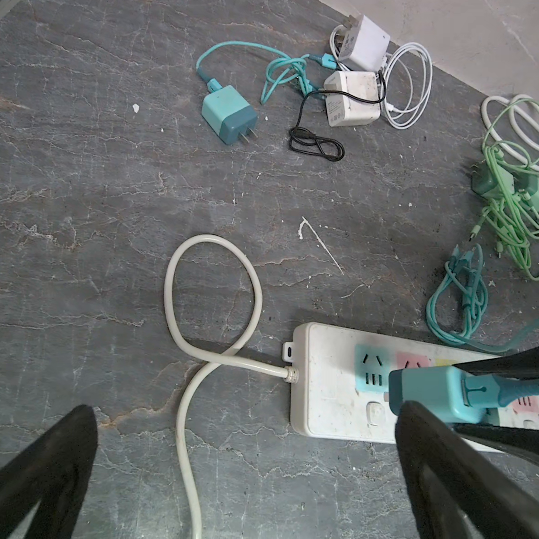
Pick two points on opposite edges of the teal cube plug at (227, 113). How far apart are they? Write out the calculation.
Real size ≈ 4.4 cm
Edge pixels: (211, 127), (245, 100)
Size in pixels = √((245 - 211)² + (127 - 100)²) = 43 px
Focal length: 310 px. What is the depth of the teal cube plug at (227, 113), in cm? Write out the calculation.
Distance = focal length × real size / size in pixels = 310 × 4.4 / 43 = 31.7 cm
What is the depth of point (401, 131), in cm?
42.9
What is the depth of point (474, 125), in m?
0.491
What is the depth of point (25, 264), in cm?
23.4
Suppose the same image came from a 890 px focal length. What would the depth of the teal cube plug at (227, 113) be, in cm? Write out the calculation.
Distance = focal length × real size / size in pixels = 890 × 4.4 / 43 = 91.1 cm
